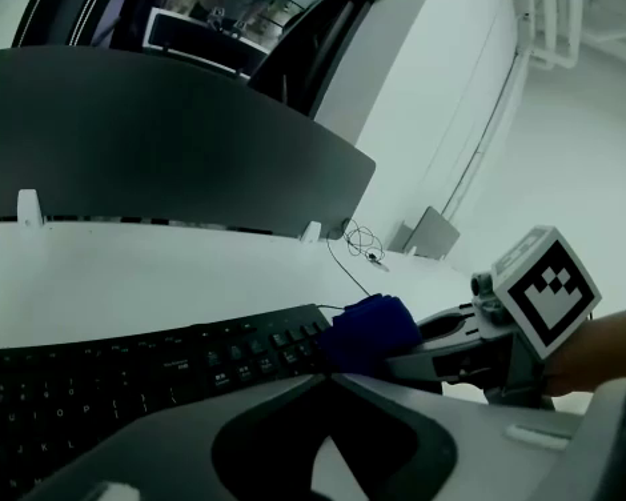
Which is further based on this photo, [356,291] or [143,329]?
[356,291]

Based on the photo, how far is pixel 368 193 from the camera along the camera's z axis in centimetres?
66.9

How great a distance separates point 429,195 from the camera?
0.954 metres

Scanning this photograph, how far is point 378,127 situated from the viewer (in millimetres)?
537

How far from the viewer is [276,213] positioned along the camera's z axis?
0.429 meters

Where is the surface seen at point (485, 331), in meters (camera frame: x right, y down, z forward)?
(0.124, 0.055, 0.108)

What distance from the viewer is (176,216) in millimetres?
317

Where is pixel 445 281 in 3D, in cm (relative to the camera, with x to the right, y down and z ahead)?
(58.1, 12.6, 77.1)

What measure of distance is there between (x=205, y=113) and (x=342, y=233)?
436mm

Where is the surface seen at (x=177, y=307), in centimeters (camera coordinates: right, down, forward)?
(-14.7, 5.7, 19.3)

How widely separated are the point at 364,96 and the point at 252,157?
0.411 metres

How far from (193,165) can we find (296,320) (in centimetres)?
28.5

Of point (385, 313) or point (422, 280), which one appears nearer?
point (385, 313)

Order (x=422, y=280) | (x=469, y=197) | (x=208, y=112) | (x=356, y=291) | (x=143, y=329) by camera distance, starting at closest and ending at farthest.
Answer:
(x=143, y=329) → (x=208, y=112) → (x=356, y=291) → (x=422, y=280) → (x=469, y=197)

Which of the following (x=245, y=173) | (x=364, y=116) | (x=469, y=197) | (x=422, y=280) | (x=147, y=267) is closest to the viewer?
(x=147, y=267)

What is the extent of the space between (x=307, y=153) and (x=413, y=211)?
74.9 cm

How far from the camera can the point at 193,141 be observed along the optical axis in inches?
10.79

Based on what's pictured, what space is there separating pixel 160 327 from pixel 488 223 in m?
1.637

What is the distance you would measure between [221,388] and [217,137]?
335 millimetres

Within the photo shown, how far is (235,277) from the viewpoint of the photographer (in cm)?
27.9

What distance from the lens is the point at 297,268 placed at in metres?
0.377

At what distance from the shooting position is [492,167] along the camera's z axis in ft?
3.514

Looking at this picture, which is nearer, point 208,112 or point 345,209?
point 208,112
